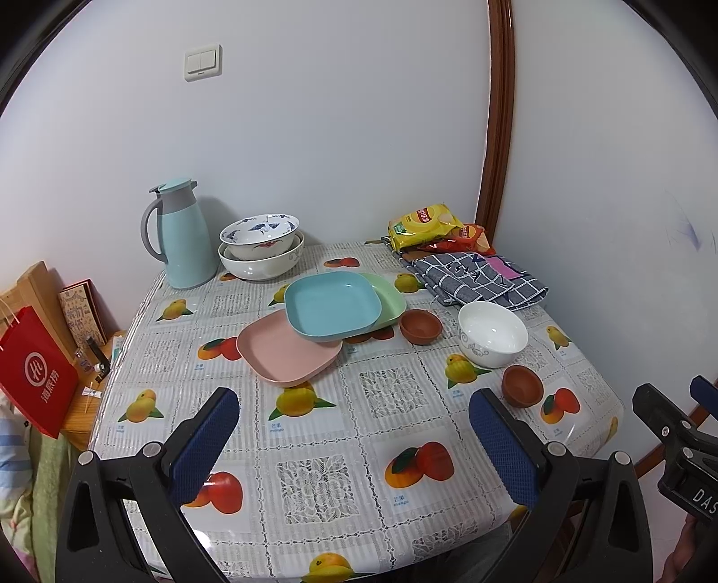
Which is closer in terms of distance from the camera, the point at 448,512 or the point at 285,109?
the point at 448,512

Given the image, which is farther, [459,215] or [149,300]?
[459,215]

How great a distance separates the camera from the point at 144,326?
1.453ft

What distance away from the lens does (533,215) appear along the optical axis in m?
0.627

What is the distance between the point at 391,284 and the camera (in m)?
0.576

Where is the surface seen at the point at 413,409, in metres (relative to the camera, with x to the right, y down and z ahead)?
(0.077, 0.129, 0.342)

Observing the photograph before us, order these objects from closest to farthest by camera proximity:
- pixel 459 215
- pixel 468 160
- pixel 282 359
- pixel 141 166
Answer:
pixel 282 359
pixel 141 166
pixel 468 160
pixel 459 215

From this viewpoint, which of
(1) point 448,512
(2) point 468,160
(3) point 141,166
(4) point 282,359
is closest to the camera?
(1) point 448,512

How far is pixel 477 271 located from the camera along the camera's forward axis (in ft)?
1.877

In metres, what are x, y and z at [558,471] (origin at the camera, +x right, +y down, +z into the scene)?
(0.059, 0.046, 0.053)

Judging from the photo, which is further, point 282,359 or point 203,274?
point 203,274

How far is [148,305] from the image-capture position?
1.623 feet

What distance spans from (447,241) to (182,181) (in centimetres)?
64.0

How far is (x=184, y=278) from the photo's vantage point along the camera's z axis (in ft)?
1.762

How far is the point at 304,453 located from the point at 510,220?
82.9 cm

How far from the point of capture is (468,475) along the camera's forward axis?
26.5cm

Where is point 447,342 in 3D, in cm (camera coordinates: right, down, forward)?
(15.7, 5.2, 44.7)

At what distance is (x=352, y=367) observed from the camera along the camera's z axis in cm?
39.8

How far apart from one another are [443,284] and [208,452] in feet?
1.634

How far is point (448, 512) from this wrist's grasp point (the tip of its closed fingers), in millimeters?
235

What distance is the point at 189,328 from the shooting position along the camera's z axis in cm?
44.7

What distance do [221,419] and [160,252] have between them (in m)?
0.586

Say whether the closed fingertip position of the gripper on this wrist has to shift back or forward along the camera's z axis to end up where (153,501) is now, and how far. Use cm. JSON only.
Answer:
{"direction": "back", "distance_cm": 8.7}

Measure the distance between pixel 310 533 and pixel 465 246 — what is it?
2.210 ft

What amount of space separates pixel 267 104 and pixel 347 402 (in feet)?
2.156

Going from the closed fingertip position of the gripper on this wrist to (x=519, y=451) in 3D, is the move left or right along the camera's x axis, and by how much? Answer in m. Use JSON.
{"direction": "right", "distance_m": 0.053}

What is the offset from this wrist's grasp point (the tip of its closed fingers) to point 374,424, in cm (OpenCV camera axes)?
(2.5, 10.6, 19.5)
